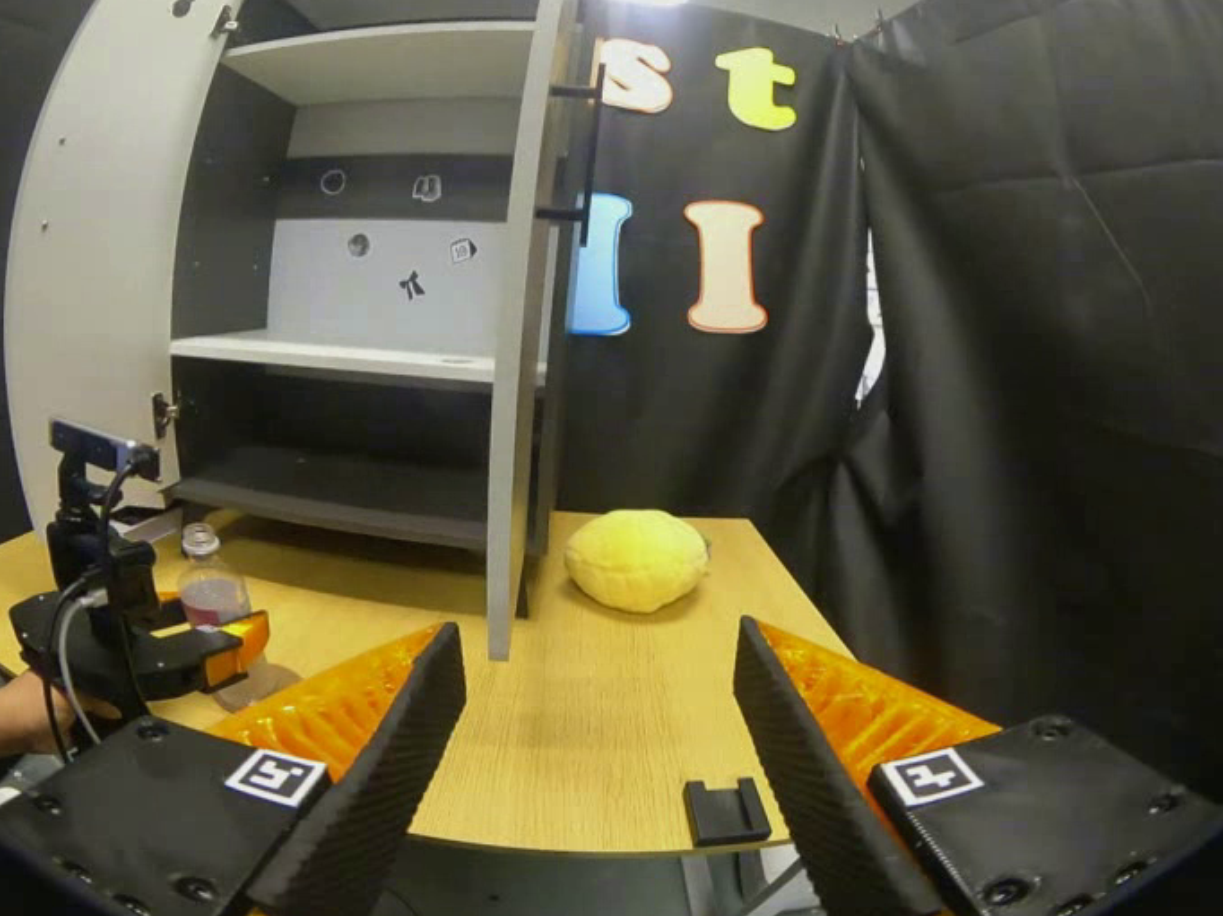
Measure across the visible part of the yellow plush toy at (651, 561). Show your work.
Actual size ≈ 18.8 cm
Endpoints: (565, 561), (707, 561)
Size in the image = 707 - 565 = 142 px
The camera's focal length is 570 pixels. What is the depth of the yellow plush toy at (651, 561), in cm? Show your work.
Distance from the camera = focal length * actual size / size in the image = 570 * 18.8 / 142 = 75.5 cm
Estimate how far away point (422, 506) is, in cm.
71.0
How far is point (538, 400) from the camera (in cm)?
57.5
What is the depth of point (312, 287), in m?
0.781
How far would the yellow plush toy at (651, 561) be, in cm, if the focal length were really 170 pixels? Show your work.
Distance from the camera = focal length * actual size / size in the image = 170 * 18.8 / 142 = 22.5 cm
